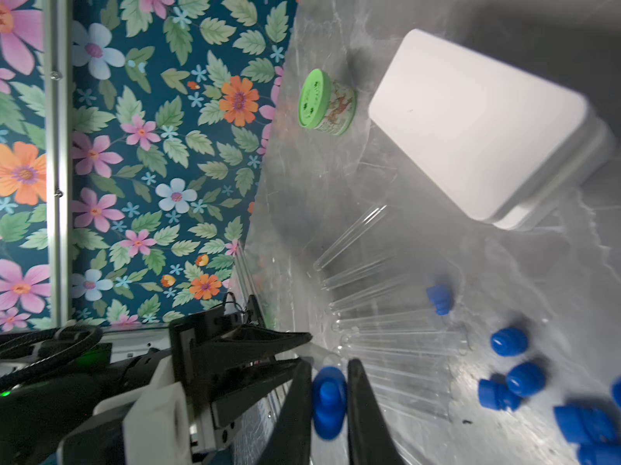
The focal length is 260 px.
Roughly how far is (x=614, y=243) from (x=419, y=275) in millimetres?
120

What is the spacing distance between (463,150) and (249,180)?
2.099ft

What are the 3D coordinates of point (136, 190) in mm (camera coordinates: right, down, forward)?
(-419, -95, 648)

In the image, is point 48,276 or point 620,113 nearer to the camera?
point 620,113

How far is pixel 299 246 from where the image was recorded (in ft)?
1.422

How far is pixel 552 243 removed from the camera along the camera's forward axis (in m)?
0.148

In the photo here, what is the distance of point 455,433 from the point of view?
0.190 meters

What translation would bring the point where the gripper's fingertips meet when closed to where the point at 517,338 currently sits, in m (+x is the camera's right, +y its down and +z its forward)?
(0.118, 0.010, 0.055)

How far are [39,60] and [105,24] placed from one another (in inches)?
5.02

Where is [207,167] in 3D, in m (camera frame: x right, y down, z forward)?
(-0.259, -0.157, 0.677)

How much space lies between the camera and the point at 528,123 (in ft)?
0.391

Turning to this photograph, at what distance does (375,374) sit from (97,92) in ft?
2.281

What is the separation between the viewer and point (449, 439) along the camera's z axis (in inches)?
7.60

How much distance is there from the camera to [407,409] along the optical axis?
8.91 inches

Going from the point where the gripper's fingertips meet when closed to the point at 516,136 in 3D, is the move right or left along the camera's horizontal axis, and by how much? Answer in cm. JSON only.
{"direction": "right", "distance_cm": 9.6}

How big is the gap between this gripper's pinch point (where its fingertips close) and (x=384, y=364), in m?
0.184

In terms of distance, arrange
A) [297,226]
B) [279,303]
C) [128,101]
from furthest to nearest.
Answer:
[128,101], [279,303], [297,226]

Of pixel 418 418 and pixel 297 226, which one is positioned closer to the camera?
pixel 418 418

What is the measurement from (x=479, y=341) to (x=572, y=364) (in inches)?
1.91

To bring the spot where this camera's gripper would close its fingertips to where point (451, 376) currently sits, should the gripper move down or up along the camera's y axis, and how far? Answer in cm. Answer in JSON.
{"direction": "down", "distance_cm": 5.3}

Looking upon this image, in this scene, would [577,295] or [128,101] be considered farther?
[128,101]

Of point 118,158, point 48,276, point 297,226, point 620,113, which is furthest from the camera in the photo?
point 48,276

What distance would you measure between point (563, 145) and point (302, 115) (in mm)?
292

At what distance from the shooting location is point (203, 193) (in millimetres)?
703

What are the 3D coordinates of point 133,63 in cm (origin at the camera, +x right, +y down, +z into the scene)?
(-35.7, -32.0, 54.1)

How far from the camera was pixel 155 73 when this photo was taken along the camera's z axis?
1.835 ft

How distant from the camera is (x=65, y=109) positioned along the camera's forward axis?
516 mm
